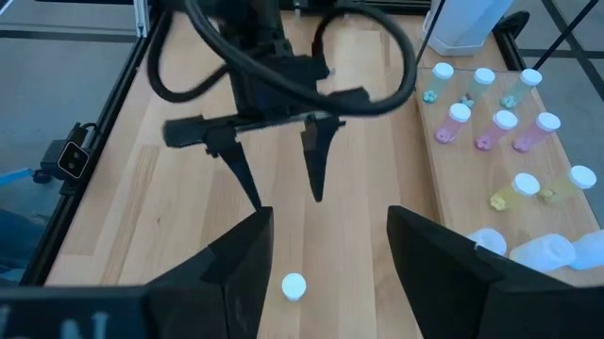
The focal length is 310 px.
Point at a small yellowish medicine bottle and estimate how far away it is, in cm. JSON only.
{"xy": [521, 188], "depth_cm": 34.2}
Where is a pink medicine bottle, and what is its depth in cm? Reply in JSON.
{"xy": [460, 113], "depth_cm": 39.8}
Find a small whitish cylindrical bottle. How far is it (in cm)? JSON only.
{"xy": [529, 79], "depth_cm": 43.3}
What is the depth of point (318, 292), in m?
0.386
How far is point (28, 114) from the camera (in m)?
1.524
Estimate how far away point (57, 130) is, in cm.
147.2
